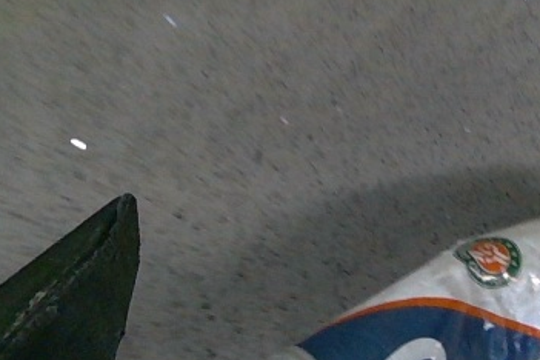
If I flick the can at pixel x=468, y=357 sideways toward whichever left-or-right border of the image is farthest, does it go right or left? left
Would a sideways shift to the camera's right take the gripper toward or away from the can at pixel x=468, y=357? toward
